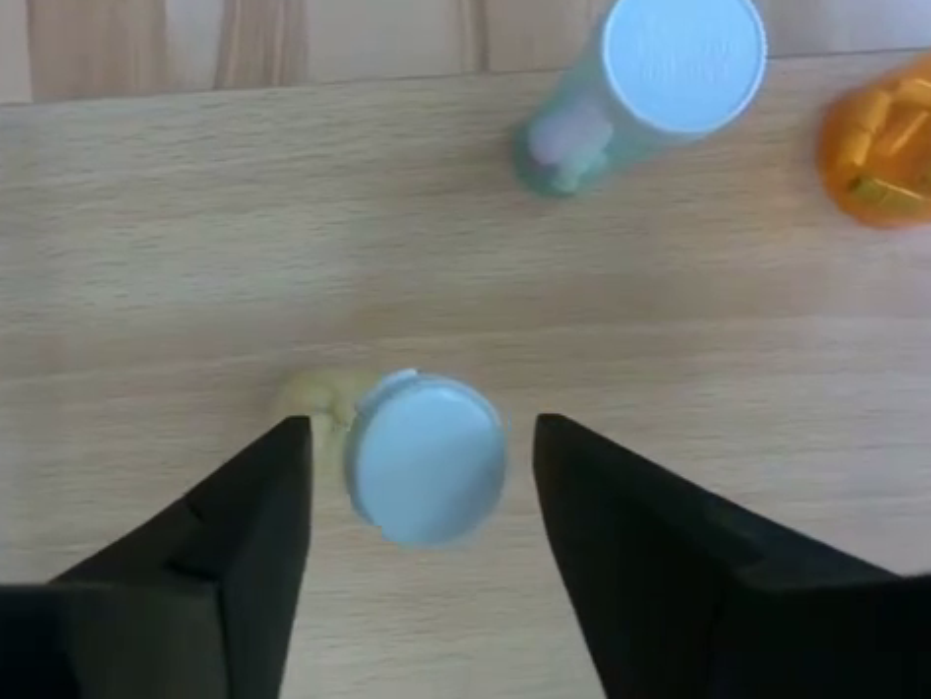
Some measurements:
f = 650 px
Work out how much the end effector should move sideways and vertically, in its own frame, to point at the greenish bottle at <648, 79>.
right: 3.2 centimetres / up: 5.9 centimetres
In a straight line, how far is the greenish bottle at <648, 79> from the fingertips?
~6.8 centimetres
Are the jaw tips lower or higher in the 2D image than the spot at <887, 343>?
lower
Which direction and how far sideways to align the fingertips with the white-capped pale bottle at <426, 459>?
left: 0.3 centimetres
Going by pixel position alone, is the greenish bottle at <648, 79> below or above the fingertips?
above
